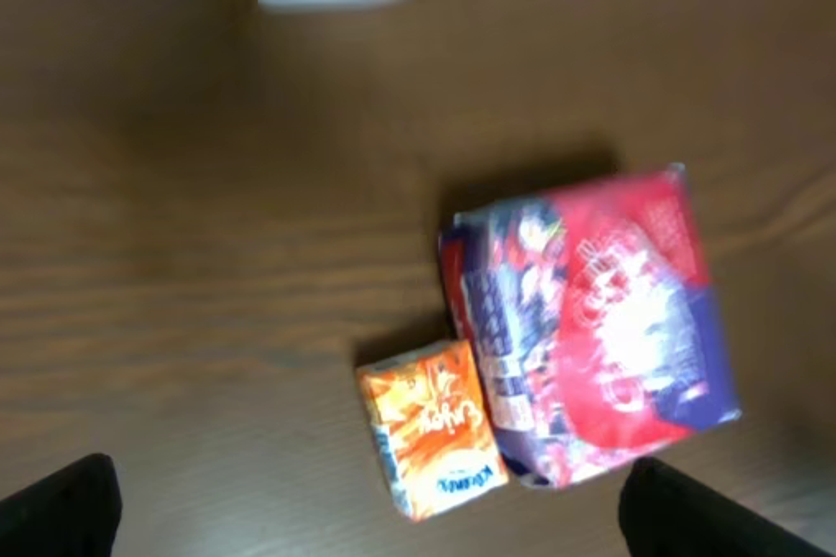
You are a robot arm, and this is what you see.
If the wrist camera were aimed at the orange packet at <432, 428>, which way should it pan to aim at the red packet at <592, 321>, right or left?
right

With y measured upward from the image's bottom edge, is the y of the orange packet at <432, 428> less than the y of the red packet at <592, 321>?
yes

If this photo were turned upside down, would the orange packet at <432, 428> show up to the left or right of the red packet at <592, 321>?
right

